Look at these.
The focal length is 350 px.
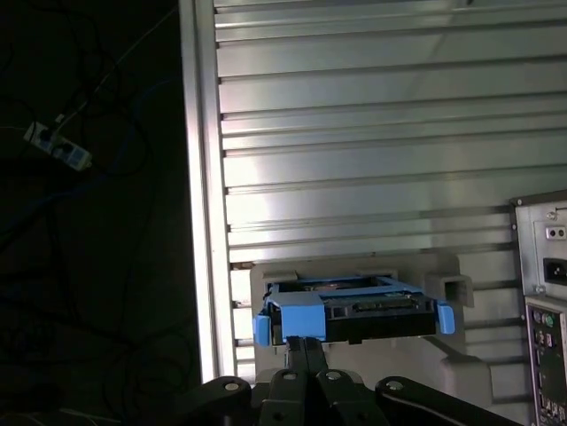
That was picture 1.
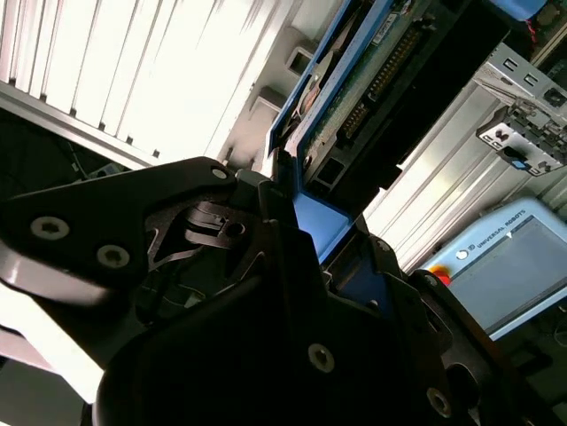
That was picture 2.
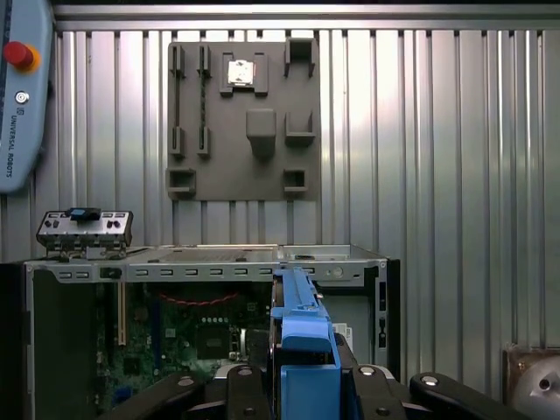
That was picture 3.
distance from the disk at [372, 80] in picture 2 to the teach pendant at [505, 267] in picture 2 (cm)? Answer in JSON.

{"estimate_cm": 55.2}

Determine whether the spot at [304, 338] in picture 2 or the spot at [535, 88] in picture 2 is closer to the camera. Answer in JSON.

{"estimate": "spot at [304, 338] in picture 2"}

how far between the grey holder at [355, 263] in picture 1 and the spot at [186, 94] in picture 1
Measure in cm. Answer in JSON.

{"estimate_cm": 25.3}

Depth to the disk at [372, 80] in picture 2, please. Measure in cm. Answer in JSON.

{"estimate_cm": 12.0}

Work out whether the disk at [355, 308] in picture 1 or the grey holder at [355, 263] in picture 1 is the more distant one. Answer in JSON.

{"estimate": "grey holder"}

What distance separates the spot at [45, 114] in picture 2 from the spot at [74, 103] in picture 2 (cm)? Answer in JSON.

{"estimate_cm": 4.8}

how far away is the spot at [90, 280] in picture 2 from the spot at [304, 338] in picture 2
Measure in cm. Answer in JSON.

{"estimate_cm": 4.1}

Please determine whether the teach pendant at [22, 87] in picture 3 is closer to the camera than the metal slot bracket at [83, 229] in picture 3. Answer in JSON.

{"estimate": false}

